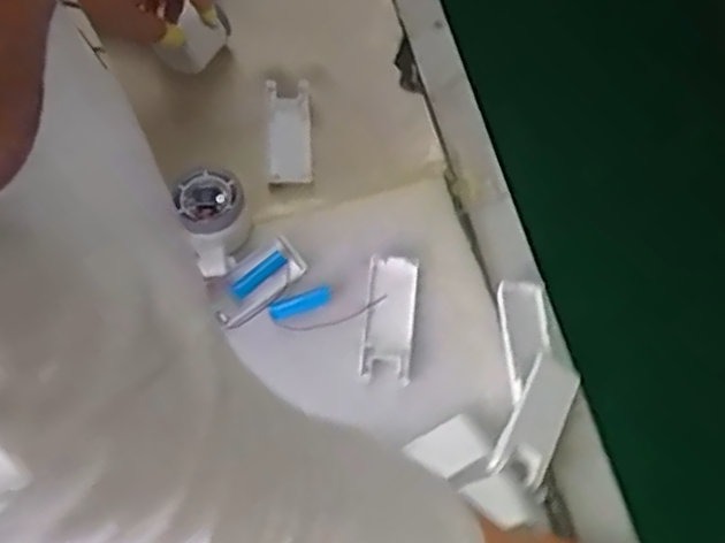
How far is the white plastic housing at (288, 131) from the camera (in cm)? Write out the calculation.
Edges: (272, 80), (276, 185)
Physical size ~ 9.2 cm
Apparent size = sqrt((276 - 272)**2 + (185 - 80)**2) = 105 px
Focal length ~ 780 px
Distance from the camera = focal length * physical size / apparent size = 780 * 9.2 / 105 = 68.3 cm
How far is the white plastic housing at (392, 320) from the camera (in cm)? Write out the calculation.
Edges: (379, 256), (366, 381)
Physical size ~ 9.9 cm
Apparent size = sqrt((379 - 366)**2 + (381 - 256)**2) = 126 px
Distance from the camera = focal length * physical size / apparent size = 780 * 9.9 / 126 = 61.3 cm
